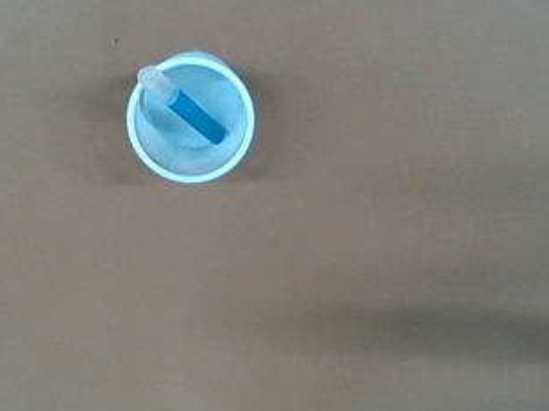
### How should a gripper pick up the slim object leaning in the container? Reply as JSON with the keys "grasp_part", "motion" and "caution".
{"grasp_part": "the pale, translucent end resting near the rim", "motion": "close gently on that end and lift it upward out of the container", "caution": "avoid bumping the rim so the container does not tip over"}

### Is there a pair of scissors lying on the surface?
No, there are no scissors in view.

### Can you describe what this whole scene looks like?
A round, light blue cup sits on a plain brownish-grey surface, seen from above. A slim object with a blue section and a pale, translucent end leans inside it. The rest of the surface is empty apart from some soft shadows.

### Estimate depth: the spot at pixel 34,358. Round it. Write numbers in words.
Sixty-three centimetres.

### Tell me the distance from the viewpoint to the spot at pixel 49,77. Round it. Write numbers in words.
Fifty-six centimetres.

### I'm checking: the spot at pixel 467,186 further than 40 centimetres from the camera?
Yep.

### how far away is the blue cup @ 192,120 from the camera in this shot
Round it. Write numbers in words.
Fifty-four centimetres.

